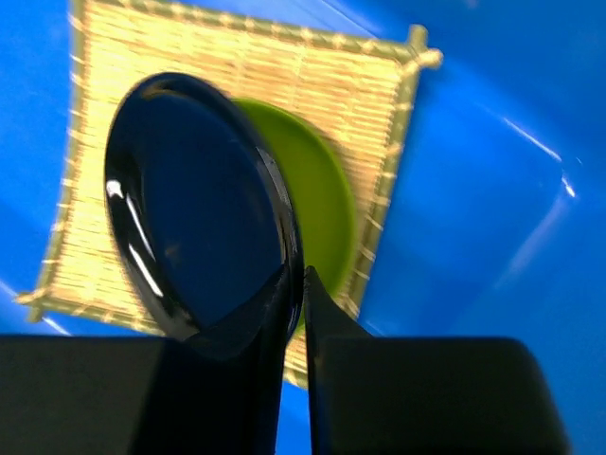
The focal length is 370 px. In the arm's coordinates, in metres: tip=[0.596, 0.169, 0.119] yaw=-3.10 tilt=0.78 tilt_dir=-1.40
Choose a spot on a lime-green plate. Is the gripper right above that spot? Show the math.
Lime-green plate: at (308, 161)
Spot straight below the gripper: (320, 242)
Error right in the image ≈ -0.007 m
Error up in the image ≈ 0.049 m
Image right, in the arm's axes = (cos(yaw), sin(yaw)) = (cos(-3.10), sin(-3.10)) = (-0.999, -0.042)
Image up, in the arm's axes = (-sin(yaw), cos(yaw)) = (0.042, -0.999)
Move = error right · image right + error up · image up = -0.007 · (-0.999, -0.042) + 0.049 · (0.042, -0.999) = (0.009, -0.049) m
Target = tip + move = (0.596, 0.169) + (0.009, -0.049) = (0.605, 0.120) m
Distance to move = √(0.009² + (-0.049)²) = 0.050 m
Lined up (within 0.02 m)? 0.050 ≥ 0.02, so no
